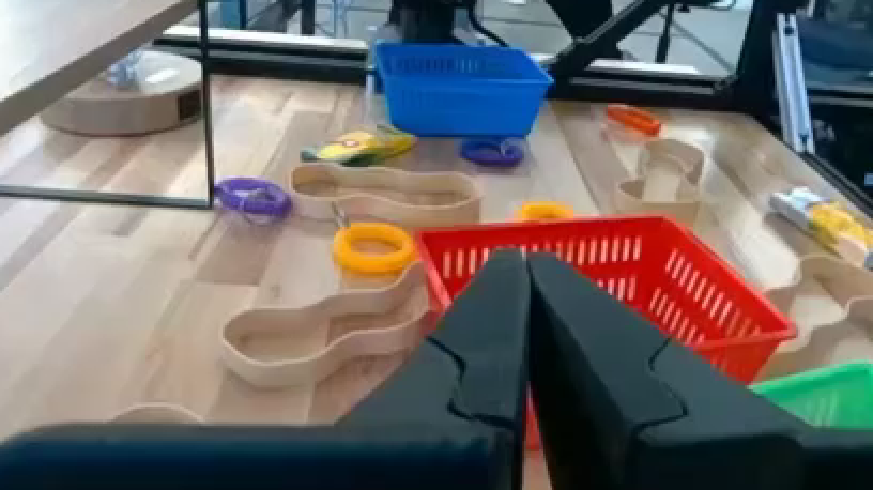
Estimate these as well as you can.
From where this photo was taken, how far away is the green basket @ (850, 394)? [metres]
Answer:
Around 0.303 metres.
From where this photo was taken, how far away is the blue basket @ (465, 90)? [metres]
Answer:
Around 0.601 metres.
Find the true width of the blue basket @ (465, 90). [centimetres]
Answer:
I'd say 8.5 centimetres.
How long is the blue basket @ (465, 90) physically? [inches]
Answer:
Roughly 5.4 inches at its longest.
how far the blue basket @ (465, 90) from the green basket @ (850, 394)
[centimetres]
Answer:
It comes to 38.1 centimetres.
